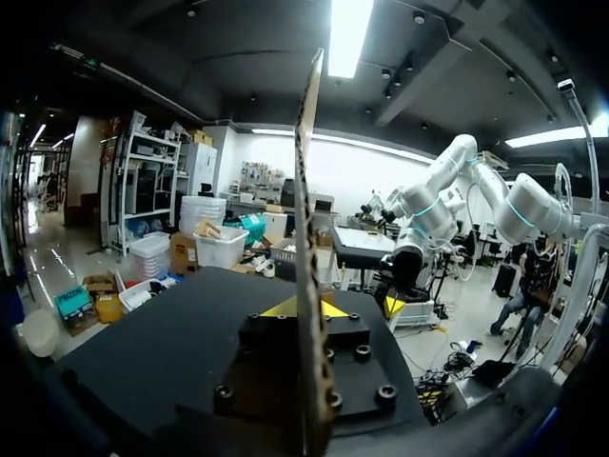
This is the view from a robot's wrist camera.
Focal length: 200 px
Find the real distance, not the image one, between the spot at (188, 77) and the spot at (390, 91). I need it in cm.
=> 381.6
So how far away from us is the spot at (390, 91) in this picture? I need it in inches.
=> 111.6
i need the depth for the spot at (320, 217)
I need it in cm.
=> 449.0
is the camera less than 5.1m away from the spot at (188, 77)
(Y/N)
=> Y
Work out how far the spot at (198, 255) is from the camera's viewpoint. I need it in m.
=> 1.224
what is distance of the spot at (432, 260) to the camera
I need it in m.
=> 1.655
